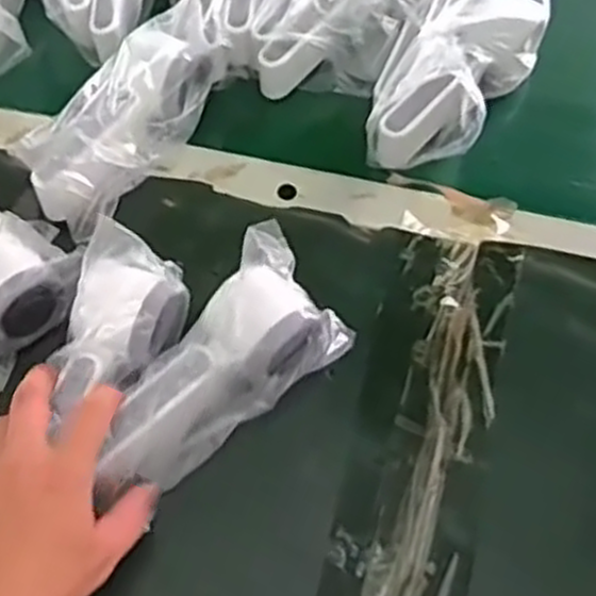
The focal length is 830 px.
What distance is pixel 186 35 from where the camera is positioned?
0.596 m

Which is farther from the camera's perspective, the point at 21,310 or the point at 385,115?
the point at 385,115

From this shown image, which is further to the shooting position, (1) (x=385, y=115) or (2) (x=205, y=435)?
(1) (x=385, y=115)

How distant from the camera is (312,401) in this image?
1.676 ft

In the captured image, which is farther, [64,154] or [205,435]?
[64,154]

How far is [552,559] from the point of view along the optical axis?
45.6cm

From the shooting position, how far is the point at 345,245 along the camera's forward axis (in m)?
0.565

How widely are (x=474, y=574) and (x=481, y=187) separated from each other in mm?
285

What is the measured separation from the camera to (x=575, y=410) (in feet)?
1.634

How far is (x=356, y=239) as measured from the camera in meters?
0.568

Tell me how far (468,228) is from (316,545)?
0.786ft

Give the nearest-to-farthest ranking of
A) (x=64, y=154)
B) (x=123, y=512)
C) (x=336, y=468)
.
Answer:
(x=123, y=512) → (x=336, y=468) → (x=64, y=154)

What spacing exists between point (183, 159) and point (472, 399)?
0.872 feet

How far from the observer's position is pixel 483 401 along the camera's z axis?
50.1cm

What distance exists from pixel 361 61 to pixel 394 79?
0.223 ft

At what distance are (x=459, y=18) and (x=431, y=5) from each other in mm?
23

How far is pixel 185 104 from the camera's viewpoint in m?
0.601

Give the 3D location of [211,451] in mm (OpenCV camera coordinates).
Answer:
(-52, 90, 483)

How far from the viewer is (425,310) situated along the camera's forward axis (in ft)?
1.769

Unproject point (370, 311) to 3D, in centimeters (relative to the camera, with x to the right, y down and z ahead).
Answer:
(4.6, 0.8, 54.2)

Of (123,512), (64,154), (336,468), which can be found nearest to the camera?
(123,512)

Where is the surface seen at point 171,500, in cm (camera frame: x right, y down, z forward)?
(-7.3, 11.6, 47.2)

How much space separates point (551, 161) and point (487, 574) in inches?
12.36
